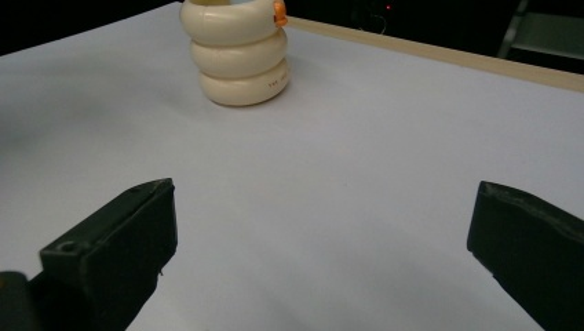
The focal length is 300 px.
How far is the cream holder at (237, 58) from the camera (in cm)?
30.0
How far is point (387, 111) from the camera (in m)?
0.297
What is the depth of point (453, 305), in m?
0.159
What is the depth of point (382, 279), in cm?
17.3
